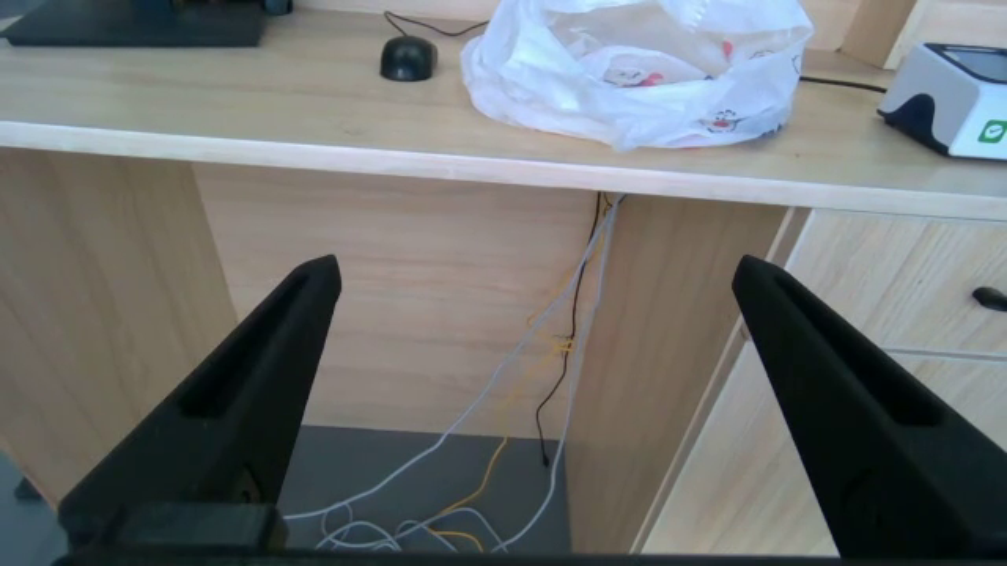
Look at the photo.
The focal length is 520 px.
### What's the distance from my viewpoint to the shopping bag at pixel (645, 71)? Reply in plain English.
The camera is 50.3 centimetres from the shopping bag at pixel (645, 71).

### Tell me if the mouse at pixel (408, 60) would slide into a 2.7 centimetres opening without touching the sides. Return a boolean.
false

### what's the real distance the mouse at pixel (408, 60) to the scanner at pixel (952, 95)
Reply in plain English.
approx 47.0 centimetres

